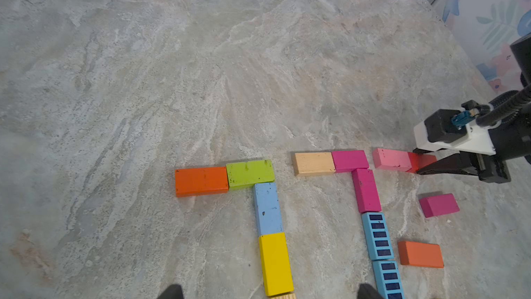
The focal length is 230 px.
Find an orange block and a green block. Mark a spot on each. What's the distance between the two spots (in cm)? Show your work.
Orange block: at (198, 181), depth ~ 28.2 cm
Green block: at (247, 174), depth ~ 30.1 cm
Gap across the image ~ 5.7 cm
Depth gap = 30.1 - 28.2 = 1.9 cm
Distance = sqrt(gap across the image**2 + depth gap**2) = sqrt(5.7**2 + 1.9**2) = 6.0 cm
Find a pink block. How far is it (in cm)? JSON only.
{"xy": [363, 175], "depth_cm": 35.1}
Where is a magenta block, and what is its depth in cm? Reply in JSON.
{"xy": [440, 204], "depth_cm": 37.0}
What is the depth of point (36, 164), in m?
0.259
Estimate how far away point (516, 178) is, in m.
0.470
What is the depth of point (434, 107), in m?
0.489
